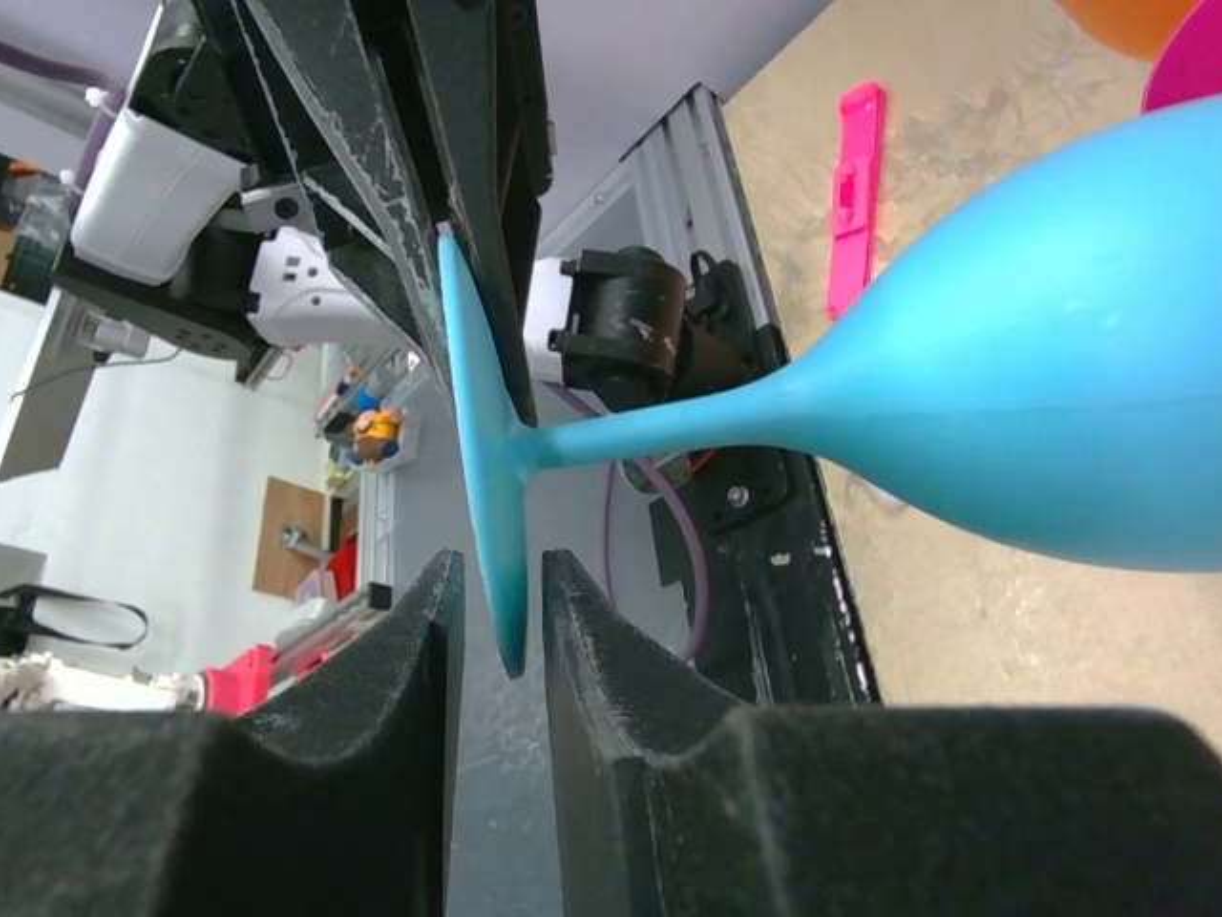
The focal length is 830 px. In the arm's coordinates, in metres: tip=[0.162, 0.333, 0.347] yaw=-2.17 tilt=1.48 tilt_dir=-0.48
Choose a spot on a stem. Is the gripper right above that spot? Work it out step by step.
Stem: pixel (661, 421)
Spot straight below the gripper: (1195, 762)
Offset right in the picture ≈ 0.035 m, ignoring height (the point only appears left of the landing spot because of the viewpoint)
Offset up in the picture ≈ 0.013 m
Picture right, in the arm's axes = (cos(yaw), sin(yaw)) = (cos(-2.17), sin(-2.17)) = (-0.564, -0.826)
Picture up, in the arm's axes = (-sin(yaw), cos(yaw)) = (0.826, -0.564)
Move = offset right × picture right + offset up × picture up = 0.035 × (-0.564, -0.826) + 0.013 × (0.826, -0.564) = (-0.009, -0.036) m
Goal = tip + move = (0.162, 0.333) + (-0.009, -0.036) = (0.153, 0.297) m
Distance to move = √((-0.009)² + (-0.036)²) = 0.037 m
Lined up (within 0.02 m)? 0.037 ≥ 0.02, so no
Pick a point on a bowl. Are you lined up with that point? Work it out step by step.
Bowl: pixel (1100, 363)
Spot straight below the gripper: (1195, 762)
Offset right in the picture ≈ 0.088 m, ignoring height (the point only appears left of the landing spot because of the viewpoint)
Offset up in the picture ≈ 0.004 m
Picture right, in the arm's axes = (cos(yaw), sin(yaw)) = (cos(-2.17), sin(-2.17)) = (-0.564, -0.826)
Picture up, in the arm's axes = (-sin(yaw), cos(yaw)) = (0.826, -0.564)
Move = offset right × picture right + offset up × picture up = 0.088 × (-0.564, -0.826) + 0.004 × (0.826, -0.564) = (-0.046, -0.075) m
Goal = tip + move = (0.162, 0.333) + (-0.046, -0.075) = (0.116, 0.258) m
Distance to move = √((-0.046)² + (-0.075)²) = 0.088 m
Lined up (within 0.02 m)? 0.088 ≥ 0.02, so no
